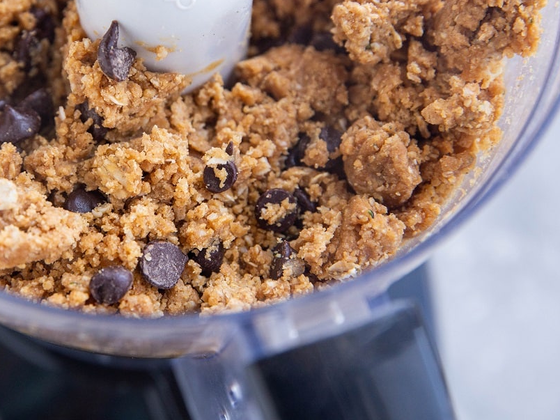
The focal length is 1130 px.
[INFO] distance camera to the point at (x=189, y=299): 212 millimetres
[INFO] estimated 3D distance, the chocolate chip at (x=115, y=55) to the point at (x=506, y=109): 76 millimetres
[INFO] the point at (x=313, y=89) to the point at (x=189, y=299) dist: 52 millimetres
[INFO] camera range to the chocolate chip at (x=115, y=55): 212 millimetres
